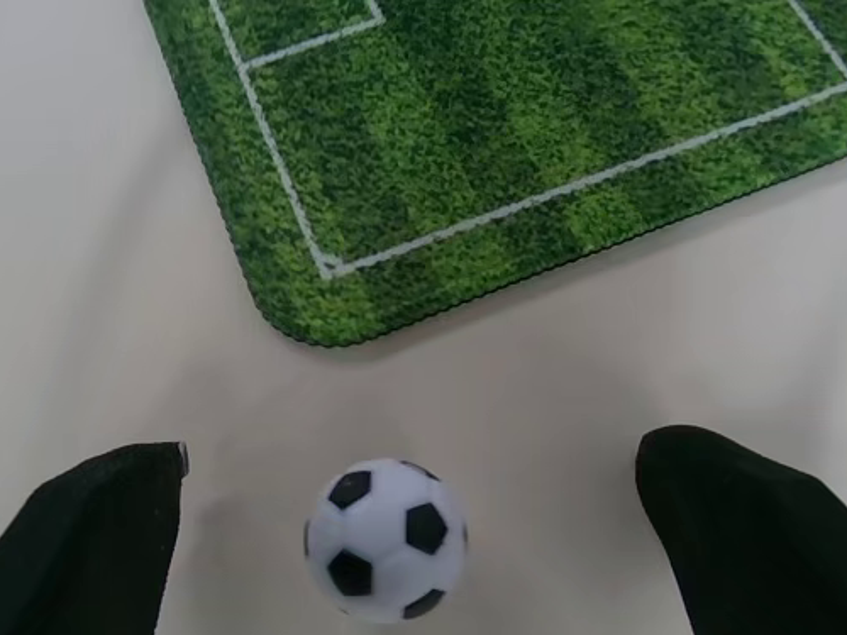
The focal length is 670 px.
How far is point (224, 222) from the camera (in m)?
0.125
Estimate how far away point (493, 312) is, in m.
0.115
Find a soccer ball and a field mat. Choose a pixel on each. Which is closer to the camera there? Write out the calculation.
Soccer ball: at (385, 539), depth ≈ 8.8 cm
Field mat: at (534, 119), depth ≈ 12.2 cm
Compare the depths: 8.8 < 12.2
Answer: soccer ball
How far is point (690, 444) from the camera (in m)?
0.089
